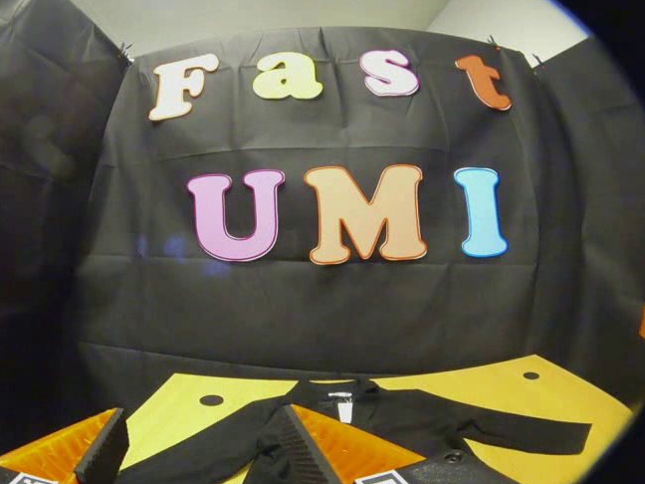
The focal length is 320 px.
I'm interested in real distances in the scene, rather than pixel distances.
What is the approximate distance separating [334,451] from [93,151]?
120.0 centimetres

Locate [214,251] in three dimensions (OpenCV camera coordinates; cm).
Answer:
(-32.3, 3.2, 90.7)

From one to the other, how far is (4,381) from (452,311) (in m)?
1.205

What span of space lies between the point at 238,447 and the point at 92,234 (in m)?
0.897

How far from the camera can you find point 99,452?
0.069m

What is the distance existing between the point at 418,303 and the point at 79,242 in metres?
1.088

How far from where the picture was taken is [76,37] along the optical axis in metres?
0.607

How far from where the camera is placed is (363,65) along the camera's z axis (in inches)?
38.71

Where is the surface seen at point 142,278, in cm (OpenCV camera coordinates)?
(-56.8, 13.2, 88.1)

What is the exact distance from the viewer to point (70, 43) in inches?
22.97

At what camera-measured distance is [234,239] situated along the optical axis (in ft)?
2.991

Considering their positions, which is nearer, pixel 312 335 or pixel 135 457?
pixel 135 457

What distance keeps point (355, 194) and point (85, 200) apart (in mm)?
884

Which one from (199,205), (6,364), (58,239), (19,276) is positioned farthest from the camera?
(199,205)

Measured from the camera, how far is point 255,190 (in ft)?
3.030

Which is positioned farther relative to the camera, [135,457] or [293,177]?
[293,177]

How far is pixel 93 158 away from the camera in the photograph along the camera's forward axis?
86.7 centimetres

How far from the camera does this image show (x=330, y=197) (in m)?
0.909

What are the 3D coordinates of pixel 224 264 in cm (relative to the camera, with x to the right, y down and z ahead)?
(-28.8, 7.5, 89.6)

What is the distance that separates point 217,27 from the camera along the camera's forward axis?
3.423ft

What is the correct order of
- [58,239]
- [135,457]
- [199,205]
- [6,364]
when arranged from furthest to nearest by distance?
[199,205]
[58,239]
[6,364]
[135,457]

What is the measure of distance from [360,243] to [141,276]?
69.5 cm

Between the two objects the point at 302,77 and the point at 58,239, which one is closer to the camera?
the point at 58,239
